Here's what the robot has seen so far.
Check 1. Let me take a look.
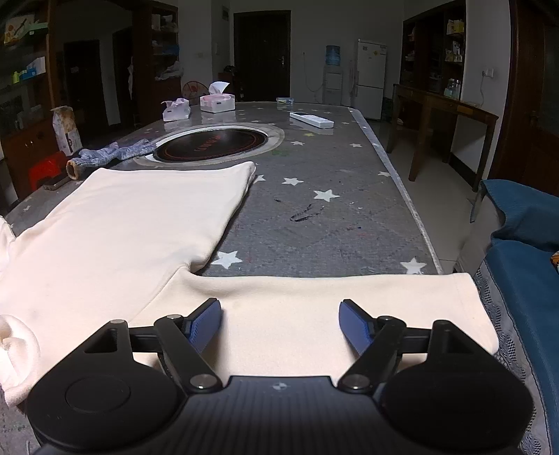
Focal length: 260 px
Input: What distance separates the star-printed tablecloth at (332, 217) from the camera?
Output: Around 0.26 meters.
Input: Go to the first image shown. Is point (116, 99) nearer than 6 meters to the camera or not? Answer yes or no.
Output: Yes.
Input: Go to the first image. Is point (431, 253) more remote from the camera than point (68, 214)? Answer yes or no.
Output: No.
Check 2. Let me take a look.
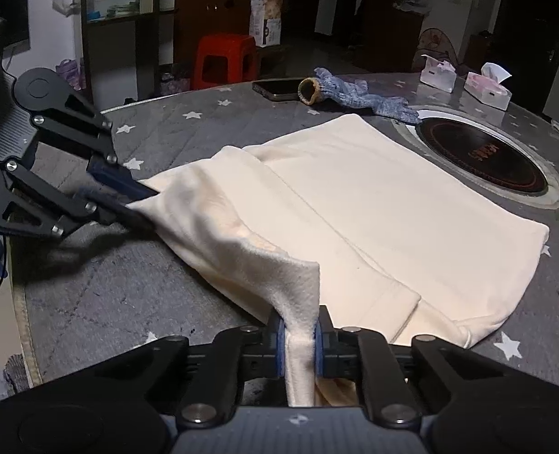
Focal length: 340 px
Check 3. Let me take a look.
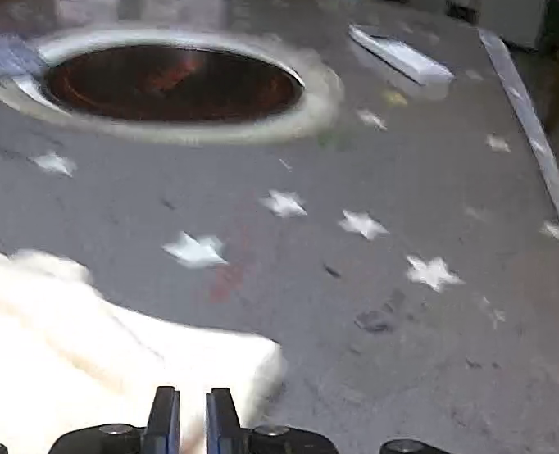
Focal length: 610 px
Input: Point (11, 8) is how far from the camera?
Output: Around 0.70 meters.
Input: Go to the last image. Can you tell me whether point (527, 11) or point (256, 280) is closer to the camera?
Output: Point (256, 280).
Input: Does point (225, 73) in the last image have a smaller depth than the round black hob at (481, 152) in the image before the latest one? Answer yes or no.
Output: No.
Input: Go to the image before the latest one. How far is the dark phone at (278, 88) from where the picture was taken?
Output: Around 0.50 meters.
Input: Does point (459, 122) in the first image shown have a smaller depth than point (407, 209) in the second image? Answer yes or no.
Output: No.
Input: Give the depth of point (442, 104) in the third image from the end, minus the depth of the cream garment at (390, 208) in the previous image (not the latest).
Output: 1.23 meters.
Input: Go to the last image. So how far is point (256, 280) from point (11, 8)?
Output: Around 0.61 meters.
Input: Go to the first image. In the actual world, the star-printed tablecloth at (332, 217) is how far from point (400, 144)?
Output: Around 3.21 meters.
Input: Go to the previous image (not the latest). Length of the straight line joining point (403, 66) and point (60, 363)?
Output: Around 4.33 meters.
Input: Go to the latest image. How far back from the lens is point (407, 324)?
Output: Around 0.28 meters.
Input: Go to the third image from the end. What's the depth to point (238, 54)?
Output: Around 3.78 meters.
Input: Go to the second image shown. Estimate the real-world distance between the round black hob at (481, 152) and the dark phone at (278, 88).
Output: Around 0.33 meters.
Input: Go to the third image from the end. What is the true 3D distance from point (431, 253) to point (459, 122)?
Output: Around 2.90 meters.
